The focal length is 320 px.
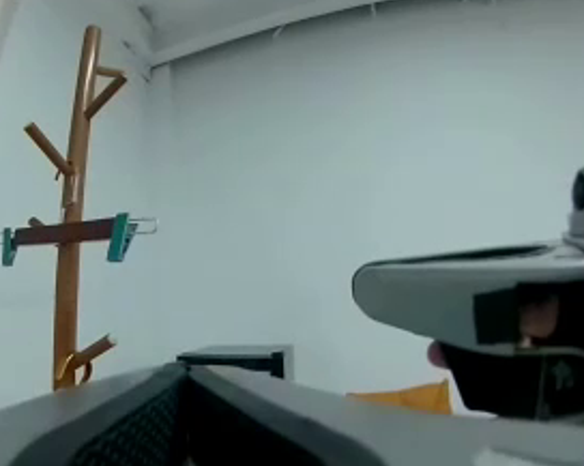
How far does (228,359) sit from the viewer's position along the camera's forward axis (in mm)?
1101

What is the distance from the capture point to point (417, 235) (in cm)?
151.2

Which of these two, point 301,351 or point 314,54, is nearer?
point 301,351

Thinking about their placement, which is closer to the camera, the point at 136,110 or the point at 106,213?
the point at 106,213

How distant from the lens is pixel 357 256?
1.521 m

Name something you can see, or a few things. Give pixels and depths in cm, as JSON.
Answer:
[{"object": "stand", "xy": [71, 239], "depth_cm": 37.3}]

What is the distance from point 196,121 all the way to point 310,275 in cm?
106.4

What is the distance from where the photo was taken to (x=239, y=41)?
6.007 feet

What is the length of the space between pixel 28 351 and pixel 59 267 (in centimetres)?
66.5

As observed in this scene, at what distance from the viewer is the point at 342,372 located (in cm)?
143.0

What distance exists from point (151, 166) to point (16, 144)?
938mm

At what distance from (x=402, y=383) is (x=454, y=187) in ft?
2.872

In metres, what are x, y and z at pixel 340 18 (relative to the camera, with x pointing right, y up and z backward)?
(0.360, 1.248, -1.773)

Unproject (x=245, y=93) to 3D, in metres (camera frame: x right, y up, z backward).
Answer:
(-0.229, 0.793, -1.749)

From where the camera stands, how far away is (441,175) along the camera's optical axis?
5.081 feet

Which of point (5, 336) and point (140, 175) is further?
point (140, 175)

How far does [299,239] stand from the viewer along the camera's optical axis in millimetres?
1562

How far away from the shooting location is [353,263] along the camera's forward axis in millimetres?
1518
